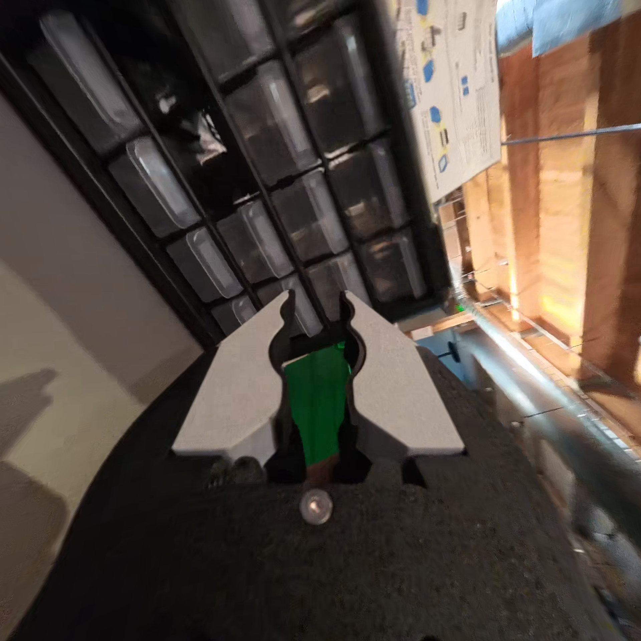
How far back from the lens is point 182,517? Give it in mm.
48 mm.
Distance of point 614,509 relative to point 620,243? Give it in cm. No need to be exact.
285 cm.
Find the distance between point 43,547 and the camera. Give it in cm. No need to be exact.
10 cm.
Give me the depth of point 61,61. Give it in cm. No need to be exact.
15 cm.
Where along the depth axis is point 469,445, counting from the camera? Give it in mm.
64 mm.
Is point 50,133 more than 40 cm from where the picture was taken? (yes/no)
No.
